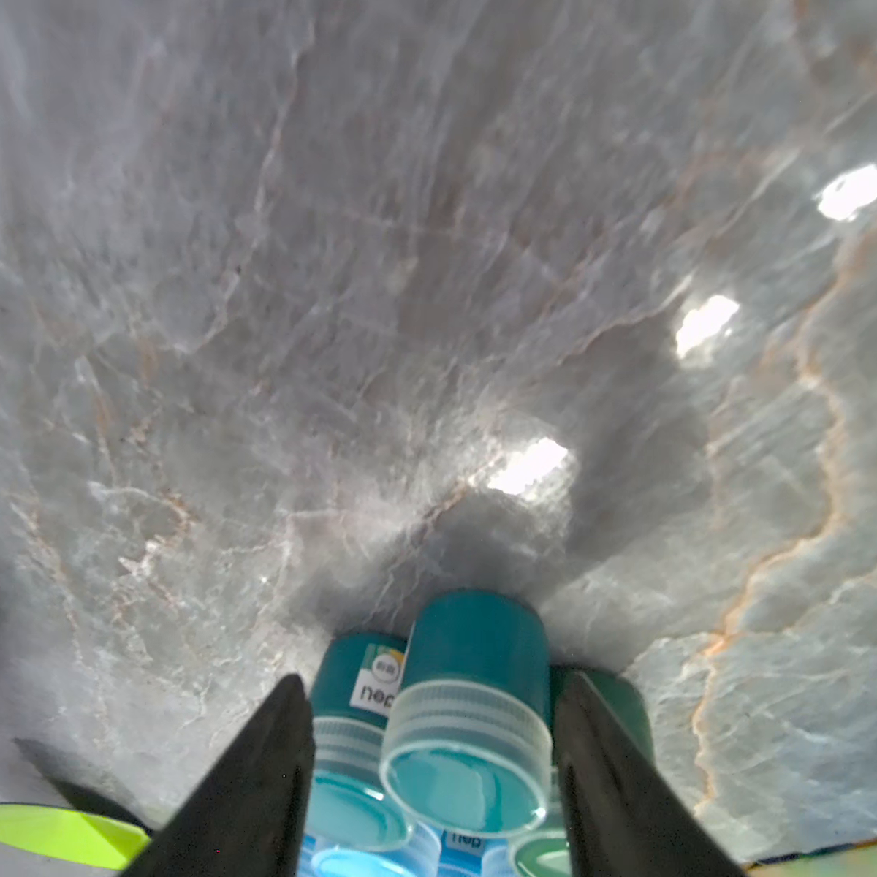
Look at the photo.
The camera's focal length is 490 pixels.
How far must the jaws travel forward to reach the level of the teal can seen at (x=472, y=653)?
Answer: 0.8 cm.
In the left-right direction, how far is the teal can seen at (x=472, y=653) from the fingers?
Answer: 0.9 cm right.
